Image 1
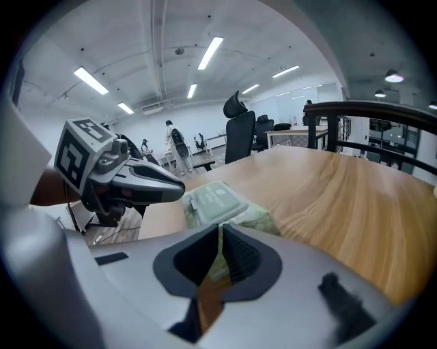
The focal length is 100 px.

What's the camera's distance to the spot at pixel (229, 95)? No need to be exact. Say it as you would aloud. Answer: four hundred eighty-four centimetres
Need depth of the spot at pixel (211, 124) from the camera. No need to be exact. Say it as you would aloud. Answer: five hundred twenty-two centimetres
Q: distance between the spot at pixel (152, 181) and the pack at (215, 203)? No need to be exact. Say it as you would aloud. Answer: ten centimetres
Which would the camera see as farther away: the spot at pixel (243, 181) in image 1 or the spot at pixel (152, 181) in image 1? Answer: the spot at pixel (243, 181) in image 1
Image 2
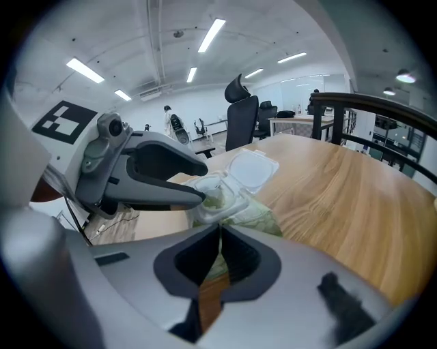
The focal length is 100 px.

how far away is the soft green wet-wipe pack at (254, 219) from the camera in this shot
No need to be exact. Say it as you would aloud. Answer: eleven centimetres
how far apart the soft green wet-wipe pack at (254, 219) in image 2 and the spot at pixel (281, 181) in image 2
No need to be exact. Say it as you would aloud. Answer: seventeen centimetres
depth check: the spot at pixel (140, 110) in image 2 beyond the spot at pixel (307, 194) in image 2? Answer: yes
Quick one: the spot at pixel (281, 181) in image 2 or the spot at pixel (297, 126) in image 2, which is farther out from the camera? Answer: the spot at pixel (297, 126) in image 2
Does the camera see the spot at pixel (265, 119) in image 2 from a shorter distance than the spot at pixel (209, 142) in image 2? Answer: yes
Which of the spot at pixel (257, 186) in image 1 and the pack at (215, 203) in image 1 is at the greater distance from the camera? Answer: the spot at pixel (257, 186) in image 1
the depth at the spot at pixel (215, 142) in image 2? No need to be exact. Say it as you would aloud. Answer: four hundred seventeen centimetres
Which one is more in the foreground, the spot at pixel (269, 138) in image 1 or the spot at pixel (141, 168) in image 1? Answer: the spot at pixel (141, 168) in image 1
